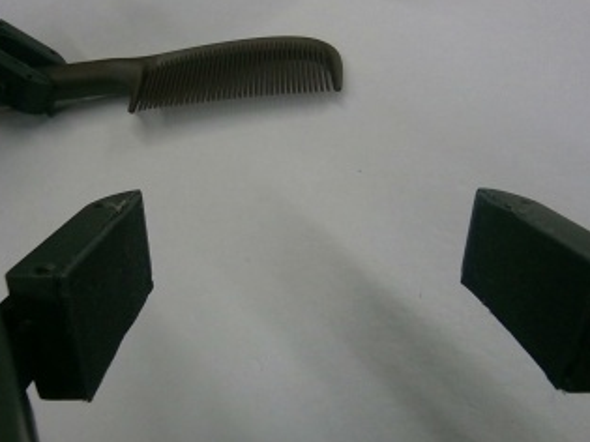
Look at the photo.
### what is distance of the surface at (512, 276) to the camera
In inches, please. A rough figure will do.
Approximately 3 inches

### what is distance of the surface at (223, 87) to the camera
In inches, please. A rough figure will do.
Approximately 8 inches

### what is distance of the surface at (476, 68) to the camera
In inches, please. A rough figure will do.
Approximately 8 inches

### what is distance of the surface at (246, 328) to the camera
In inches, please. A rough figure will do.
Approximately 6 inches

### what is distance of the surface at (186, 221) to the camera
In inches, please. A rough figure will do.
Approximately 7 inches

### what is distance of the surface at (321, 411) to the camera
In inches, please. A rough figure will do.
Approximately 5 inches

